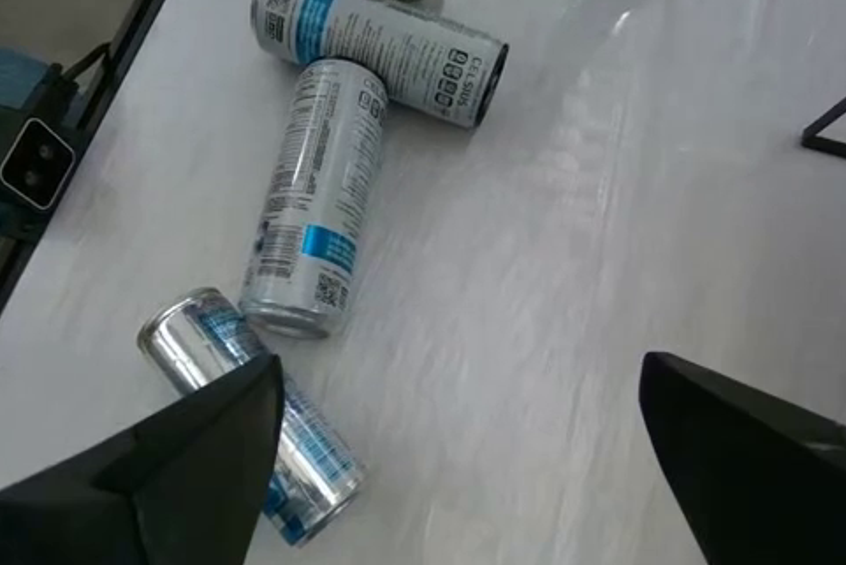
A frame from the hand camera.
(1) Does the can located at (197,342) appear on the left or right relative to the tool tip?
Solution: left
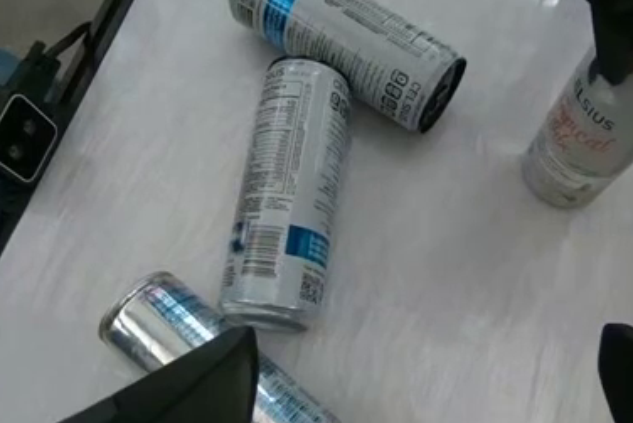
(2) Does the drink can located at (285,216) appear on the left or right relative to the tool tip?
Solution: left
